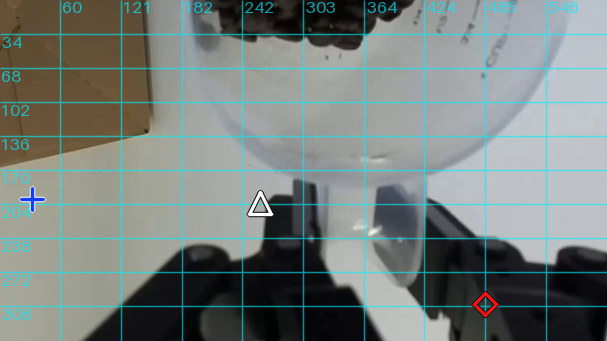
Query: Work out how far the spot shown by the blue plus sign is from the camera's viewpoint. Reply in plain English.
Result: 142.5cm.
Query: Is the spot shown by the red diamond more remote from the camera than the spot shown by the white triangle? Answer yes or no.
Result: no
